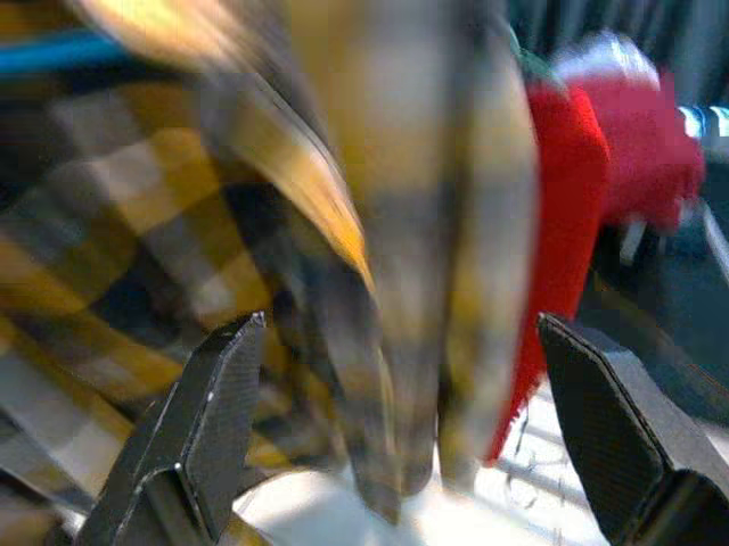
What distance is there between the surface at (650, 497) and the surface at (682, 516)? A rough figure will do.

4 millimetres

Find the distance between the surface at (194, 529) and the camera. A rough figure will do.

74 millimetres

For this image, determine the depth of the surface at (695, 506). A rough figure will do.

67 millimetres

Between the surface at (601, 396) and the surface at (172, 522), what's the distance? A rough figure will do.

77 millimetres

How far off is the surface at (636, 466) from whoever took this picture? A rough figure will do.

73 millimetres

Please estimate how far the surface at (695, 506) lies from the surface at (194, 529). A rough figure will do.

77 millimetres

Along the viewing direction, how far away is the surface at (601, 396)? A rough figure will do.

85 millimetres

